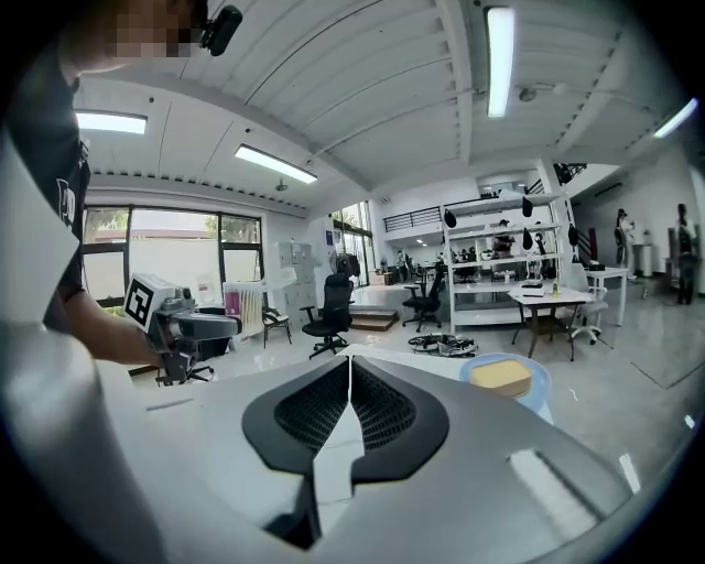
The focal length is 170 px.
Find the depth of the spot at (280,219).
(A) 2.20 metres
(B) 3.67 metres
Answer:
(B) 3.67 metres
How far is the spot at (498,206) from where the picture was taken?
(A) 1.94 metres
(B) 0.79 metres
(C) 3.04 metres
(D) 1.24 metres
Answer:
(A) 1.94 metres
Depth-wise, the spot at (505,232) or the spot at (259,203): which comes first?
(A) the spot at (505,232)
(B) the spot at (259,203)
Answer:
(A) the spot at (505,232)
